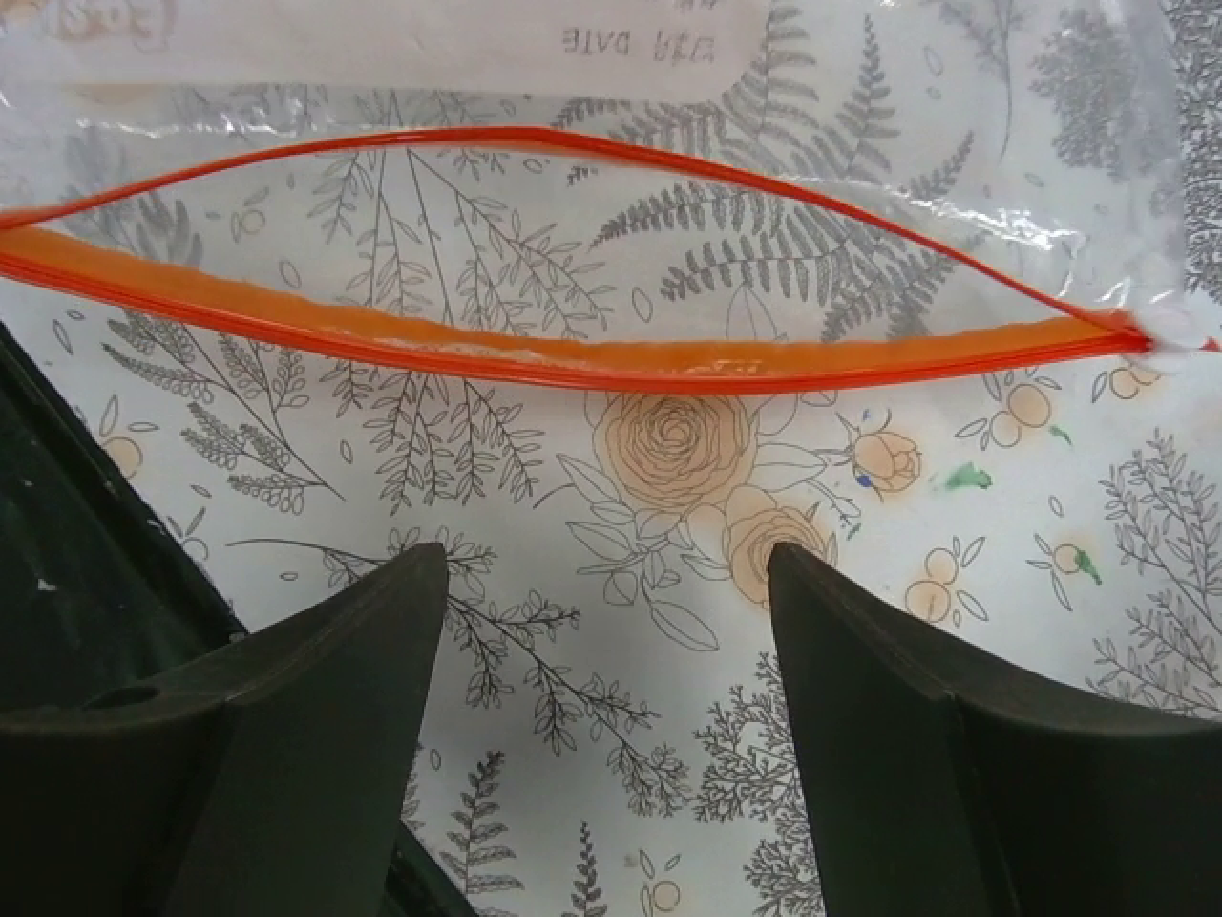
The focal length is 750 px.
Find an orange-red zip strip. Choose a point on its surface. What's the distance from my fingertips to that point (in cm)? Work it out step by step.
Where the fingertips would meet: at (604, 563), depth ≈ 14.9 cm
Orange-red zip strip: at (35, 256), depth ≈ 18.0 cm
Ahead = object depth − fingertip depth = 18.0 − 14.9 = 3.1 cm
Right of the fingertips ≈ -13.8 cm
Down from the fingertips ≈ -7.0 cm
Straight-line distance = √(ahead² + right² + down²) = √(3.1² + (-13.8)² + (-7.0)²) = 15.8 cm
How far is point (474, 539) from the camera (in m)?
0.19
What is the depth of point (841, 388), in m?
0.20
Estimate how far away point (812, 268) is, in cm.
20.1
